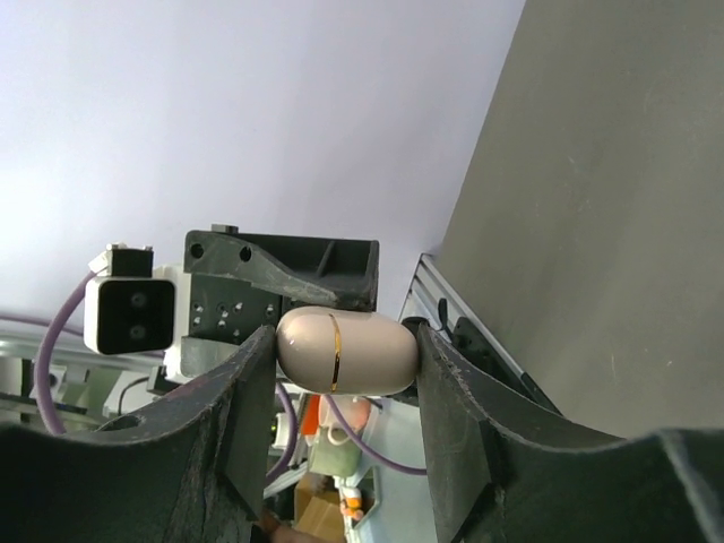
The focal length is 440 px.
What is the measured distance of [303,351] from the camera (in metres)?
0.136

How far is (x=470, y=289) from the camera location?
62.6 centimetres

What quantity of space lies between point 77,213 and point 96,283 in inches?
21.03

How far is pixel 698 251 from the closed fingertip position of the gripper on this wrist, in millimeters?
301

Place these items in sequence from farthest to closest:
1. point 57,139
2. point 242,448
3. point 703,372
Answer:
point 57,139, point 703,372, point 242,448

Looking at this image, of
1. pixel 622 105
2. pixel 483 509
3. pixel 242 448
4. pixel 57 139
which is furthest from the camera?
pixel 57 139

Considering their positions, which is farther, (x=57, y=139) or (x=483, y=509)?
(x=57, y=139)

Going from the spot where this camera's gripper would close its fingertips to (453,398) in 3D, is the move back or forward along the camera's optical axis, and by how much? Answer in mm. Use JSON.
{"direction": "back", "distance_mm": 57}

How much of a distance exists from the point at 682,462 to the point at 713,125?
0.392 meters

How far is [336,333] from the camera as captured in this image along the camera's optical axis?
0.454 feet

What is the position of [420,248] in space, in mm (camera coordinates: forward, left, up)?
(797, -105, 48)

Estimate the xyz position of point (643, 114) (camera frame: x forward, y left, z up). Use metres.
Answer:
(0.385, -0.247, 0.141)

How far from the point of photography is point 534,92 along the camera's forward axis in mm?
551

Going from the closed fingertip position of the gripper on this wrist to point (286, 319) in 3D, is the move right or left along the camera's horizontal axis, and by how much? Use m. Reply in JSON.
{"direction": "left", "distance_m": 0.021}

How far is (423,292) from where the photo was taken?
0.765 metres

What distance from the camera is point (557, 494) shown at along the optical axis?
5.1 cm

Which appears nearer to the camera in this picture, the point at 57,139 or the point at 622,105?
the point at 622,105

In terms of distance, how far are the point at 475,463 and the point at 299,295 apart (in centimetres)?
10.9

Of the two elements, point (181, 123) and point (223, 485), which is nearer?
point (223, 485)

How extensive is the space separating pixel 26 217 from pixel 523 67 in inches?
29.42

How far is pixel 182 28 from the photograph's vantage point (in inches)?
23.47

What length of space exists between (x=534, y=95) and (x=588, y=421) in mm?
390

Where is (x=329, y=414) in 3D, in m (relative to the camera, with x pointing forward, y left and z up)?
(0.894, 0.065, -0.281)

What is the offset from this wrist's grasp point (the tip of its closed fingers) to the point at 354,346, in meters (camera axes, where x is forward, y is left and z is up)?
(-0.011, -0.001, -0.002)

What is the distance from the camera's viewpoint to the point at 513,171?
1.864 feet

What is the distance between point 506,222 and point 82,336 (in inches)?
27.64

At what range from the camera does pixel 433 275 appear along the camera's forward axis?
0.742 meters
